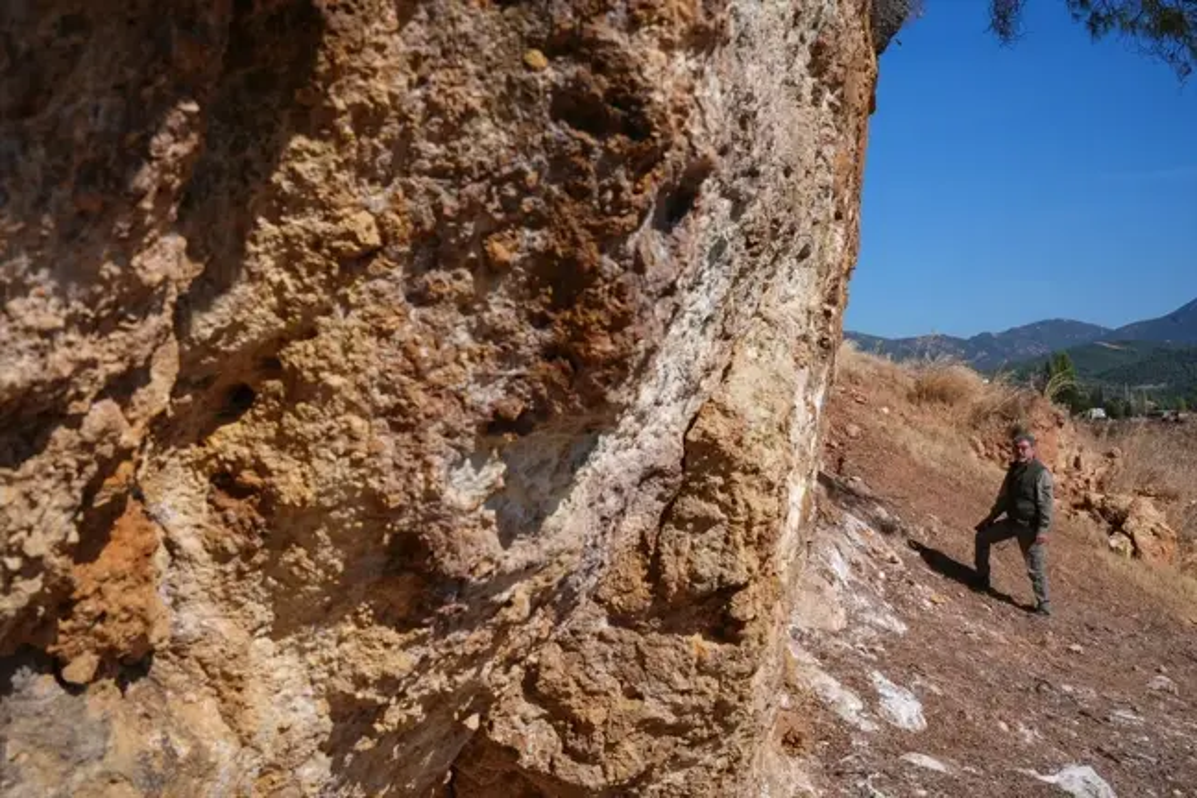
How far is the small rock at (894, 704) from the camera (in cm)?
493.6
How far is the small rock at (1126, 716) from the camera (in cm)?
598.4
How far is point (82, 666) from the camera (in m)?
1.368
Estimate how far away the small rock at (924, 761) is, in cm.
450.0
